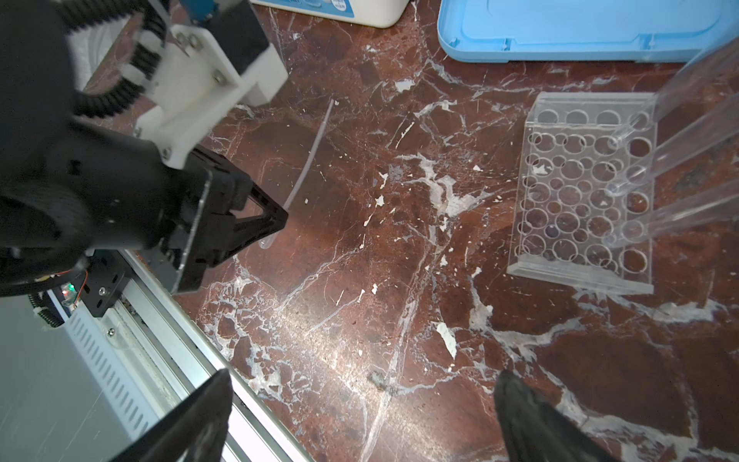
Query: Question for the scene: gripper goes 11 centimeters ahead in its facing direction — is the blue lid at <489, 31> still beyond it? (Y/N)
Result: Y
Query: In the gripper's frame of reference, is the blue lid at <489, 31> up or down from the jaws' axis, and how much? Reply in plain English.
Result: The up/down move of the end effector in its own frame that lines it up with the blue lid at <489, 31> is 13.9 centimeters up.
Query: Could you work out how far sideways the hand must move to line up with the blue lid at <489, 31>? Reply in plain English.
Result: Relative to the jaws, the side-to-side position of the blue lid at <489, 31> is 13.4 centimeters to the right.
